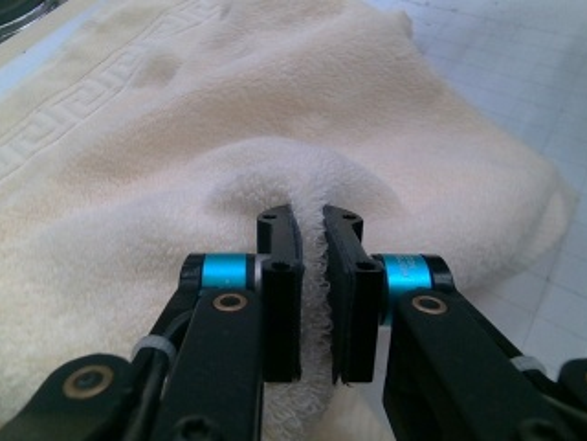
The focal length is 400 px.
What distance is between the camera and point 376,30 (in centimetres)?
21.8

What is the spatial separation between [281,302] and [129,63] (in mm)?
300

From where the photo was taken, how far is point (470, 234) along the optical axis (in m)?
0.15

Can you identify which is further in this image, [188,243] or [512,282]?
[512,282]

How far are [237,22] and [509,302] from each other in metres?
0.22

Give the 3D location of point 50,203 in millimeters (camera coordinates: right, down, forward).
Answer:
(-131, -9, 205)

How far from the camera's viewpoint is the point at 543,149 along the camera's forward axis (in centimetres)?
23.9

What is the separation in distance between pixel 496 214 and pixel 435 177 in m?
0.03

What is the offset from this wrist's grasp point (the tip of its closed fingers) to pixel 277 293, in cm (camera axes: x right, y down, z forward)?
(-0.5, 0.7, -3.3)

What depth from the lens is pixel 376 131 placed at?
0.21 m

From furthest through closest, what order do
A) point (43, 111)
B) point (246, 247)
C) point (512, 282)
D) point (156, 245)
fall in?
point (43, 111) > point (512, 282) > point (156, 245) > point (246, 247)

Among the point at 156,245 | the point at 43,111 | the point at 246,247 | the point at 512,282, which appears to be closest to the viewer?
the point at 246,247

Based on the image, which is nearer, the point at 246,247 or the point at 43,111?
the point at 246,247

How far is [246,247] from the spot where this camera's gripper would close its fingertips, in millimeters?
29

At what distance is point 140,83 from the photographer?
11.57 inches

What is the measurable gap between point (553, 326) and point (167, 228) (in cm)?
17.3

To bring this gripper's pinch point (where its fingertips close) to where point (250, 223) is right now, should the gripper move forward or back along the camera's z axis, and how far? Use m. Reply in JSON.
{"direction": "forward", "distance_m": 0.034}

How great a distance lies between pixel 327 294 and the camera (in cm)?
10.2

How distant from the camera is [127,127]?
0.684ft

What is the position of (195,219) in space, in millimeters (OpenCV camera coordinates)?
(-40, 0, 159)

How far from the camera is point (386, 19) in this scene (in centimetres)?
22.1

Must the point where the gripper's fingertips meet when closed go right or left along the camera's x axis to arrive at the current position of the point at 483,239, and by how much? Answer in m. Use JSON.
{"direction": "right", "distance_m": 0.068}

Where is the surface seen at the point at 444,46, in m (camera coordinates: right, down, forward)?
(0.111, -0.128, 0.301)

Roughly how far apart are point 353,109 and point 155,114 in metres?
0.10

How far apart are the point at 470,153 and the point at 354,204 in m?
0.07

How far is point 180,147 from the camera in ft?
0.68

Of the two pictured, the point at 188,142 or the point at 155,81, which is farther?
the point at 155,81
